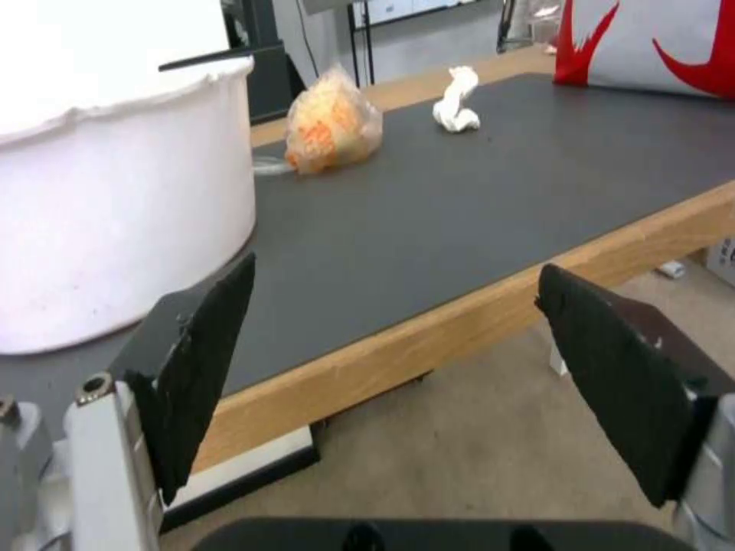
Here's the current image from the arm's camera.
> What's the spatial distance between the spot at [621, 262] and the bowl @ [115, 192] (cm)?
27.0
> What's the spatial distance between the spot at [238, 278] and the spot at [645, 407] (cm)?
10.7
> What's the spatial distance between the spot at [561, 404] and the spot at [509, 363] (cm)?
19.1
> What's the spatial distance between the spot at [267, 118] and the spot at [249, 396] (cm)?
55.9
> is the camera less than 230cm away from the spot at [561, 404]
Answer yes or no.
yes
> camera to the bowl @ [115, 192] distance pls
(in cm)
17.9
